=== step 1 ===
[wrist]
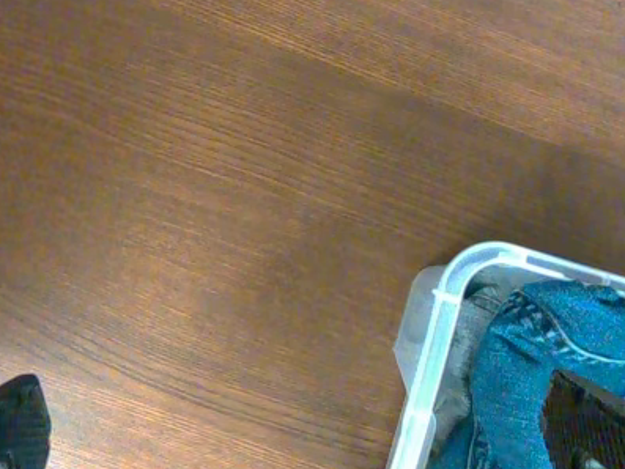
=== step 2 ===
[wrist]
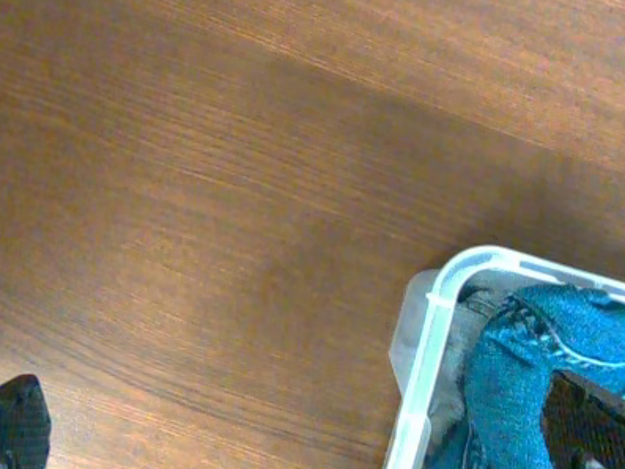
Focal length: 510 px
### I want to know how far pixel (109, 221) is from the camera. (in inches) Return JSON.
{"answer_in": 14.7}

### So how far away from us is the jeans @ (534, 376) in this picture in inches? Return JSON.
{"answer_in": 10.3}

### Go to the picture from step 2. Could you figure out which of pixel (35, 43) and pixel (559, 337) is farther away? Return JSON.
{"answer": "pixel (35, 43)"}

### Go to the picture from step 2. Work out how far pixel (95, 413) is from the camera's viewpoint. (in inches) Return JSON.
{"answer_in": 14.7}

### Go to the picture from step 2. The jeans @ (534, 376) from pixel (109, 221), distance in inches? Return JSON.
{"answer_in": 11.7}

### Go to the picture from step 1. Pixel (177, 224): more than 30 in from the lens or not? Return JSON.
{"answer": false}

